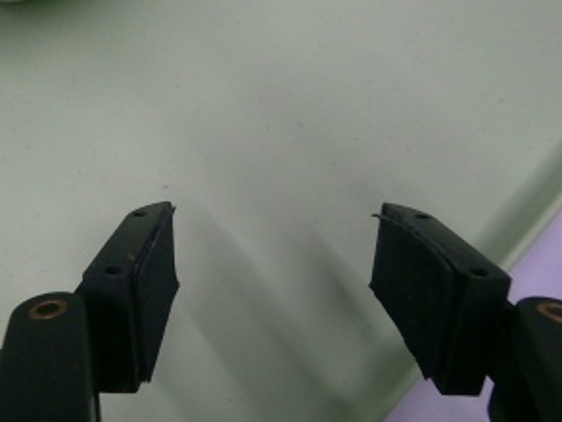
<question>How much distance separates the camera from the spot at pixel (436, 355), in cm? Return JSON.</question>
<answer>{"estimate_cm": 7.7}</answer>
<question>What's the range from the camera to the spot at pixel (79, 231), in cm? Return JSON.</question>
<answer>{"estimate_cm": 12.3}</answer>
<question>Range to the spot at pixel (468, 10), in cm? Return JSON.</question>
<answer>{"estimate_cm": 15.3}</answer>
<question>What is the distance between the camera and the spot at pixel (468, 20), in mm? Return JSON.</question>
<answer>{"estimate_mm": 152}</answer>
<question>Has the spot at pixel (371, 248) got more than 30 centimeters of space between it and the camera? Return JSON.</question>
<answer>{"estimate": false}</answer>
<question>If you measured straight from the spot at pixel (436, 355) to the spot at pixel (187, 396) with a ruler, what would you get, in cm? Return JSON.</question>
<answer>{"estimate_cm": 6.9}</answer>
